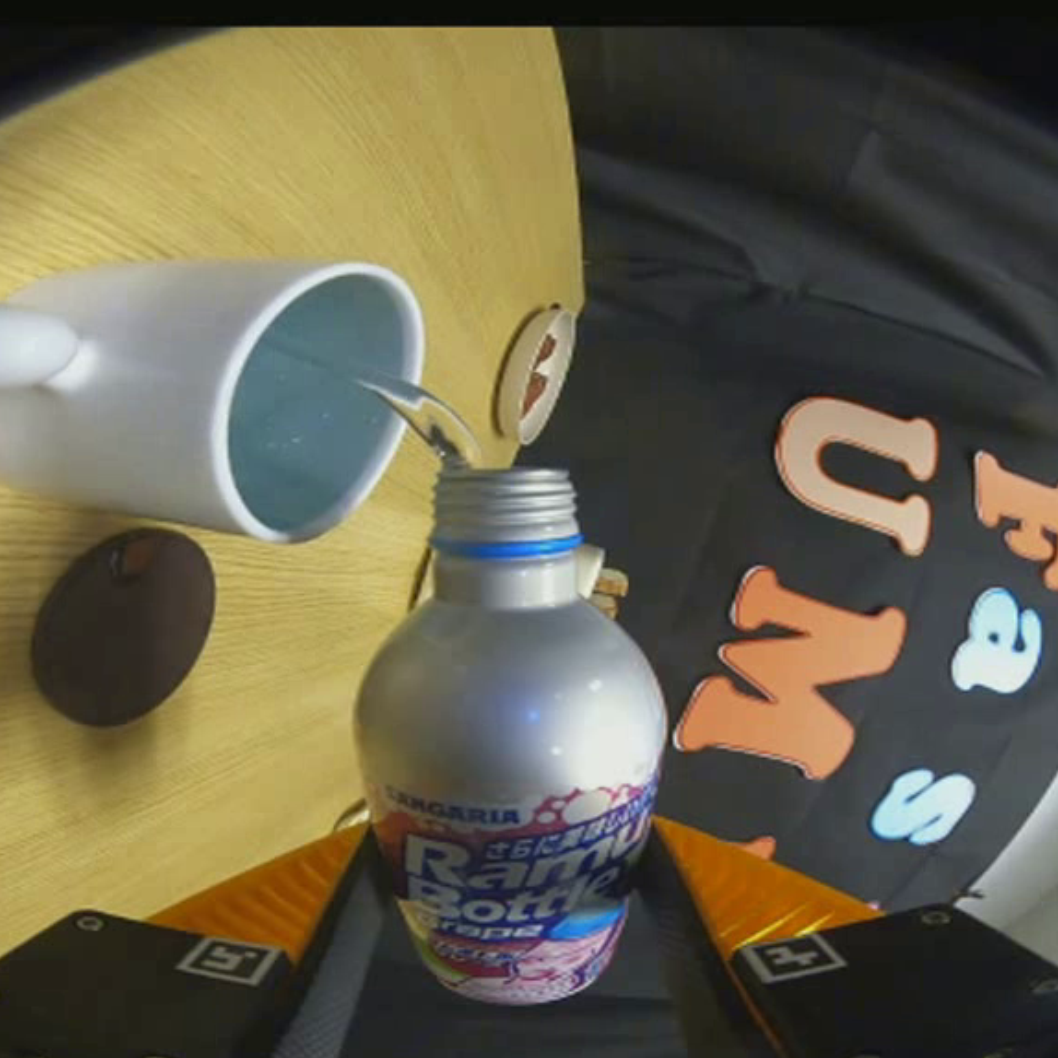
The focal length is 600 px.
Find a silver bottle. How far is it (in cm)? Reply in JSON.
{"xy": [509, 721], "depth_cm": 10.2}
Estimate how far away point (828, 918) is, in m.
0.081
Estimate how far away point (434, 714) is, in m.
0.105
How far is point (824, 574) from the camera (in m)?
0.764
